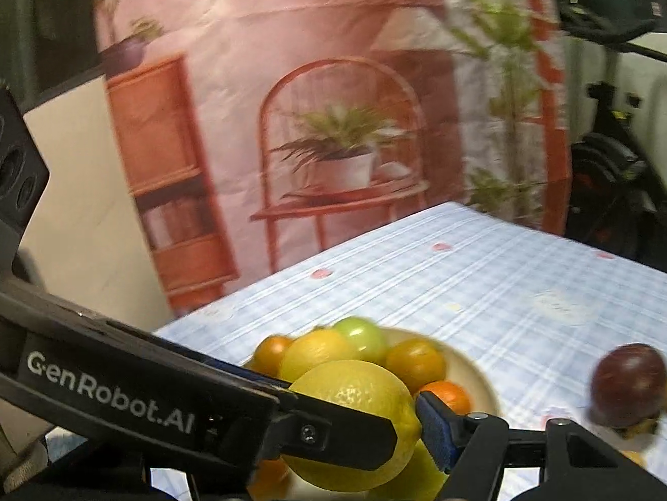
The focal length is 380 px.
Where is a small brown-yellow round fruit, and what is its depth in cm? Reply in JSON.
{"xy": [415, 360], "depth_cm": 23.6}
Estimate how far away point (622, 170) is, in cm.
84.0
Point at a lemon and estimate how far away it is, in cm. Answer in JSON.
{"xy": [324, 345], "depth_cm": 22.3}
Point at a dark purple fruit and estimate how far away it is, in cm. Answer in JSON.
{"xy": [630, 379], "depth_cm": 17.4}
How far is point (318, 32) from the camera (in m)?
0.705
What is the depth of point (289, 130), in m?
0.806
